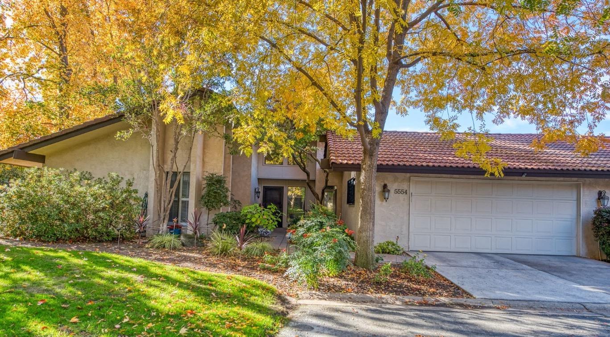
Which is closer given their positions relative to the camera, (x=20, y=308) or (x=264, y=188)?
(x=20, y=308)

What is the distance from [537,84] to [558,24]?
5.24 feet

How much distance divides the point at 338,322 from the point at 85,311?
331 cm

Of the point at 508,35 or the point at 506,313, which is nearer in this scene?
the point at 506,313

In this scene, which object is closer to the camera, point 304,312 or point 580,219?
point 304,312

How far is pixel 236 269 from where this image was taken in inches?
279

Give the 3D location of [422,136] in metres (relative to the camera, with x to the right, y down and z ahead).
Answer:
(4.79, -1.30, 12.80)

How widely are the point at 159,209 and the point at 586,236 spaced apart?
1393cm

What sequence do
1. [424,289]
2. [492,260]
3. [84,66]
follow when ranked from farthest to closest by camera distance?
[84,66]
[492,260]
[424,289]

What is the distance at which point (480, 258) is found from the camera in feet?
30.3

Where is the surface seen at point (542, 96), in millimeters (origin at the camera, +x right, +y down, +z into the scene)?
(5182, -1571, 6848)

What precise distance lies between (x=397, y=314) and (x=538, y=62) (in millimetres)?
5980

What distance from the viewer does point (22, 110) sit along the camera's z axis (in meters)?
16.8

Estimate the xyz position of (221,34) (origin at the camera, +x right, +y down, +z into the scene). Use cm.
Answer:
(-164, -265, 619)

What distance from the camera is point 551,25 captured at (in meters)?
6.79

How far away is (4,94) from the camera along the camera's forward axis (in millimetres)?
15992

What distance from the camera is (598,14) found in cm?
602

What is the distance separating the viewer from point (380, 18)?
7598 millimetres

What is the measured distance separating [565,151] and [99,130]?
54.5 ft

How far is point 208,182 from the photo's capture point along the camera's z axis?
11.5 metres

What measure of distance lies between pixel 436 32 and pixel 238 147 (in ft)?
27.5

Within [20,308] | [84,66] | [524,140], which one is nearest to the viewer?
[20,308]

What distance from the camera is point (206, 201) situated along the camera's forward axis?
37.1 ft
